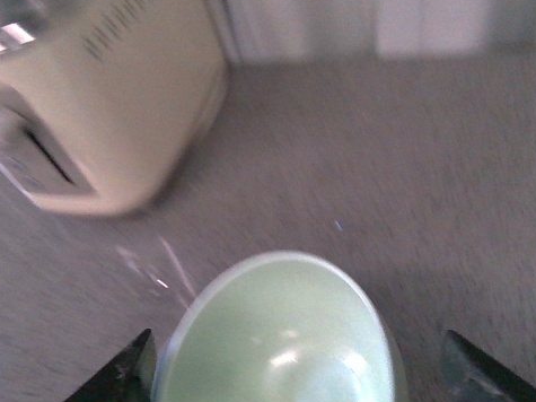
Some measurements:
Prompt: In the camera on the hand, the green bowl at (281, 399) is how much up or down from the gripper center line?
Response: down by 5.0 in

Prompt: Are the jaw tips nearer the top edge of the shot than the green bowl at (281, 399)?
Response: yes

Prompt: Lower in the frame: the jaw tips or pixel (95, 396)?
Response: pixel (95, 396)

